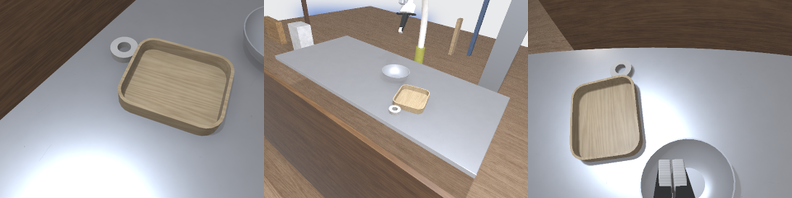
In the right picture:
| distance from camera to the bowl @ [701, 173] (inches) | 17.1 |
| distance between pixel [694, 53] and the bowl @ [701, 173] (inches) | 13.4 |
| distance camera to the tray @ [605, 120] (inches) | 20.9 |
